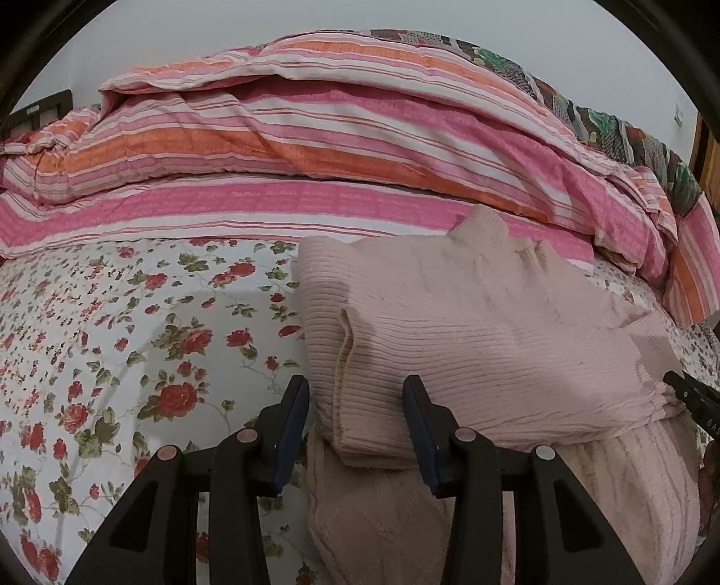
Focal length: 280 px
In this image, is the spot at pixel [447, 345] over 7 cm away from the camera?
yes
How far back from the lens is the spot at pixel [534, 258]? A rough figure will do.
about 24 cm
How far do you reckon the spot at pixel [322, 350] is from the spot at pixel [407, 108]? A rough figure will do.
about 26 cm
Tell me which of the spot at pixel [407, 108] and the spot at pixel [564, 407] is more distant from the lens.
the spot at pixel [407, 108]
Guess how far the spot at pixel [412, 308] is from the lens. A rough figure will do.
about 15 cm
